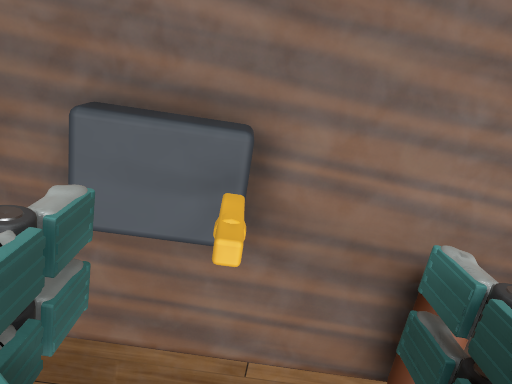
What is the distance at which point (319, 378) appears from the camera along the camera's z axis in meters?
1.400

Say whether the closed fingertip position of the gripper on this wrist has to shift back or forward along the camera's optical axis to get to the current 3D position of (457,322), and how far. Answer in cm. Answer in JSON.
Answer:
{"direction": "back", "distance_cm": 2.4}

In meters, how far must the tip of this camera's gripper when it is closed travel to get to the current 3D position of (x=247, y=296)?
0.256

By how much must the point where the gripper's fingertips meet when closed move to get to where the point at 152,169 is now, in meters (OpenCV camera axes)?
(-0.080, -0.048, 0.157)

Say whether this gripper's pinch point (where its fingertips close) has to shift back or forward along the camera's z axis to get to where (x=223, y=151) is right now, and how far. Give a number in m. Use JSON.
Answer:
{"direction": "forward", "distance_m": 0.154}

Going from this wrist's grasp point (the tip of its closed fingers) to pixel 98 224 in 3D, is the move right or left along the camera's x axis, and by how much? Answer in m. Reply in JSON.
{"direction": "left", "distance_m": 0.126}

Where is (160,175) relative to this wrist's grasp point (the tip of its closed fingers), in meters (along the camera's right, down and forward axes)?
(-0.074, -0.044, 0.159)

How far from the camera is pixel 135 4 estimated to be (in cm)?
30.8

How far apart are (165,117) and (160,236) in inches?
3.75

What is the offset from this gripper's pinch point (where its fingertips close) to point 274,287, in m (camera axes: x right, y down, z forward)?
(0.018, 0.063, 0.243)

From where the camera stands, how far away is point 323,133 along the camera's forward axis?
13.48 inches

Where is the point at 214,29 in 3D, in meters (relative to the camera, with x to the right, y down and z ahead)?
(-0.033, -0.129, 0.315)

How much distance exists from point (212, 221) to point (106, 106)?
4.79 inches

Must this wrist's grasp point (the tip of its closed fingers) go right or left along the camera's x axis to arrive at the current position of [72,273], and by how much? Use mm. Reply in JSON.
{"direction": "left", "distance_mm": 62}

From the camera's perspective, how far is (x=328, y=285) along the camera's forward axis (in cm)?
39.0

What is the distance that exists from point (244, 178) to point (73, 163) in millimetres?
130

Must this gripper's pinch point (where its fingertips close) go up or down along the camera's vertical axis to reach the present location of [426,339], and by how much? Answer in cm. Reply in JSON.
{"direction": "down", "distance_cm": 2.1}

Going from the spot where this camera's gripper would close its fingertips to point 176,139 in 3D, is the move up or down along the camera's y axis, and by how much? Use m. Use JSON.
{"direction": "up", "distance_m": 0.070}

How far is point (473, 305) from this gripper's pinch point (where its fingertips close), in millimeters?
70

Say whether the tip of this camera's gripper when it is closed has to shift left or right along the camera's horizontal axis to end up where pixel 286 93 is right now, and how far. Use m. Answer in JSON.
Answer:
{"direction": "right", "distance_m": 0.025}
